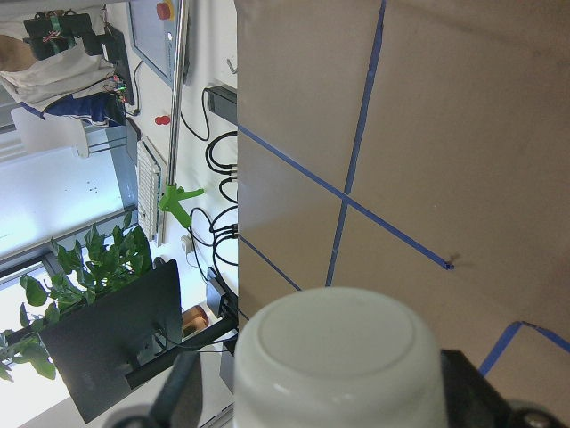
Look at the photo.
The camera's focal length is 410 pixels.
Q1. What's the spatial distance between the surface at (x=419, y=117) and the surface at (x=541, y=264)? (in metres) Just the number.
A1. 0.180

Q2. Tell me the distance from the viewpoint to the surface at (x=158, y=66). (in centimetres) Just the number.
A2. 91.4

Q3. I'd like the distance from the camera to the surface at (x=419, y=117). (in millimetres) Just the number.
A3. 417

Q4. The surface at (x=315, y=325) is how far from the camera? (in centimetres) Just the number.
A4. 11.6

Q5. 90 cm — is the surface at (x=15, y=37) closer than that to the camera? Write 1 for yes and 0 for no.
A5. 0

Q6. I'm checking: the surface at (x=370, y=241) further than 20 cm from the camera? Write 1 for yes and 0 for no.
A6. 1

